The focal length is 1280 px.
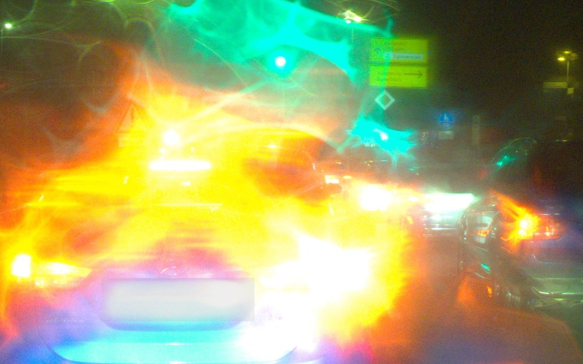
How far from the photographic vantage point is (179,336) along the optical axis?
5460mm

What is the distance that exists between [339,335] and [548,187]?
548cm

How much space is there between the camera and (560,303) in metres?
10.6

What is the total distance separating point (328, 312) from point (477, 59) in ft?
134

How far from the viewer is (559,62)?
47.4 metres

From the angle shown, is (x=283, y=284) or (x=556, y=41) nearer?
(x=283, y=284)

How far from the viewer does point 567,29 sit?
48.2 m

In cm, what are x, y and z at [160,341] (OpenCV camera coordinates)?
(-56, 68, 545)

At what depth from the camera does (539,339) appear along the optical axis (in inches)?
421

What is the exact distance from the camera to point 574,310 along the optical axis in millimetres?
10655

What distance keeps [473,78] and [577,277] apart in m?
35.6

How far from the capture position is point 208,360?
546 centimetres

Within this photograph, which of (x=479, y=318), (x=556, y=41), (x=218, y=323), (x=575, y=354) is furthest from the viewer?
(x=556, y=41)

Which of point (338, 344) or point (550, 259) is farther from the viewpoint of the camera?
point (550, 259)

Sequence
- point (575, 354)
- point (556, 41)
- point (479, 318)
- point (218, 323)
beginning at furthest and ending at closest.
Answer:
point (556, 41), point (479, 318), point (575, 354), point (218, 323)

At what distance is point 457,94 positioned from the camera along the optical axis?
150 feet

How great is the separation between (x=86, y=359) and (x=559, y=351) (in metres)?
5.94

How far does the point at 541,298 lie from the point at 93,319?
232 inches

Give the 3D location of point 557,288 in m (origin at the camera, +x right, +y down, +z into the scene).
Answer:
(2.21, 0.88, 10.59)

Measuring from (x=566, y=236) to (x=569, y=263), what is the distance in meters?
0.24

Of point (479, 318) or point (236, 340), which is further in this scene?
point (479, 318)

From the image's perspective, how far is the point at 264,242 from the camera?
216 inches

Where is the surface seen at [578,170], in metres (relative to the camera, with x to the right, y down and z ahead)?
(2.40, -0.09, 10.66)
